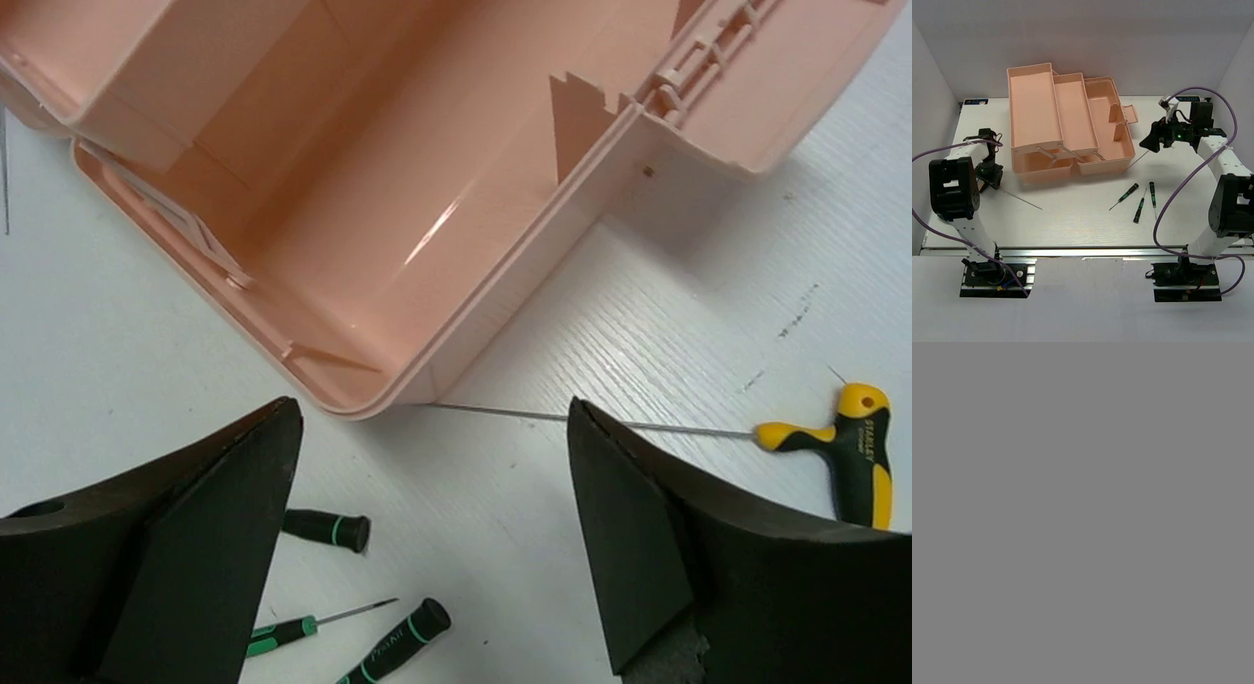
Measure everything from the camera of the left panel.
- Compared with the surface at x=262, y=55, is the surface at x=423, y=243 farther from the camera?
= Yes.
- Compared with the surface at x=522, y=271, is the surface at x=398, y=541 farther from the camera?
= Yes.
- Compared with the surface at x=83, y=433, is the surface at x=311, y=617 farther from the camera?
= No.
